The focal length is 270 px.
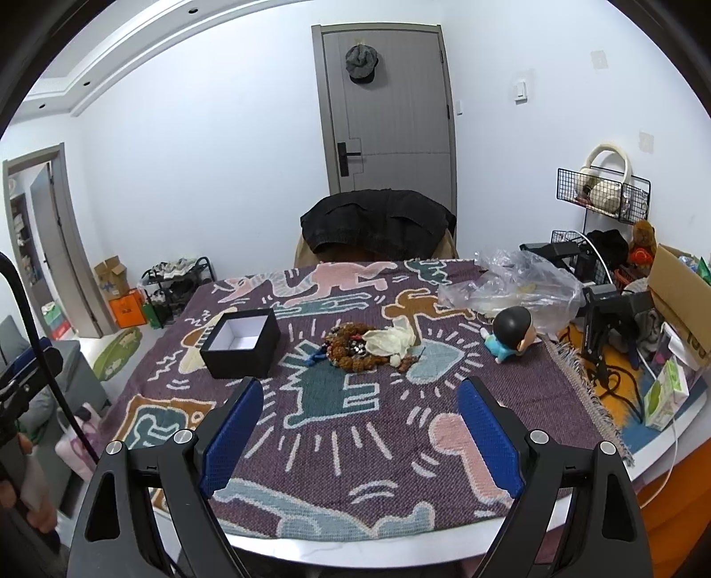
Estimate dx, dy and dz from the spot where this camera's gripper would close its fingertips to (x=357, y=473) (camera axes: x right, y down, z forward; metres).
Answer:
(-0.004, 0.145, 0.130)

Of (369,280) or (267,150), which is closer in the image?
(369,280)

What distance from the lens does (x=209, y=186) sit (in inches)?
63.68

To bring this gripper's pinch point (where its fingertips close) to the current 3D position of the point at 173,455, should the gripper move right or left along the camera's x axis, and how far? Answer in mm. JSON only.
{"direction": "left", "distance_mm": 58}

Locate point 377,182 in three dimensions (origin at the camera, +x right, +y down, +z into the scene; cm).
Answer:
(11.8, -83.4, 170.8)

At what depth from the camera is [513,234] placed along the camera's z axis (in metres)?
1.13

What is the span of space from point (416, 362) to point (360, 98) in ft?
5.69

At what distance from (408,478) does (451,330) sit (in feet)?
0.91

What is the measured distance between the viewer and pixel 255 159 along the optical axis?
1.57 metres

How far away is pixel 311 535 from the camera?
0.640 feet

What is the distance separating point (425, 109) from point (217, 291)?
5.560ft

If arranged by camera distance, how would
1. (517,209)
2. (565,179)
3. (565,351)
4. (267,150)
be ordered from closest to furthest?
(565,351)
(565,179)
(517,209)
(267,150)

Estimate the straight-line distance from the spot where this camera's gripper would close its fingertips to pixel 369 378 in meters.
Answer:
0.27

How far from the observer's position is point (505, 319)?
1.140ft

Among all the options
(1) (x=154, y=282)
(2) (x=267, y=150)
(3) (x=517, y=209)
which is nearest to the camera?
(3) (x=517, y=209)

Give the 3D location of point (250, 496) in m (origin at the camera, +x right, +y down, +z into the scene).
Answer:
(-0.122, 0.211, 0.232)

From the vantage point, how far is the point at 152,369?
0.41 meters

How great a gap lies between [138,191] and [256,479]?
7.838ft

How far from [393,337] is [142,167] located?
7.653ft

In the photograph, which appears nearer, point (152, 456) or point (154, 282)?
point (152, 456)

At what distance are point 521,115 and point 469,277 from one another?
86.4 cm

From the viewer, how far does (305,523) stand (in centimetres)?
20.8

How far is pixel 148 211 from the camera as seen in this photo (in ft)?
5.35

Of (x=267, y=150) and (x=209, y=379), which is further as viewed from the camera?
(x=267, y=150)

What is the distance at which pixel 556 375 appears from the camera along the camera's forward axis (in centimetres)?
32.5

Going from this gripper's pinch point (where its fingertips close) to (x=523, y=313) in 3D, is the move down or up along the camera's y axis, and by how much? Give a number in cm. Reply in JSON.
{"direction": "up", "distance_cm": 2.7}

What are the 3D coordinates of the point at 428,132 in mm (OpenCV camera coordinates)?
(457, -1167, 1532)
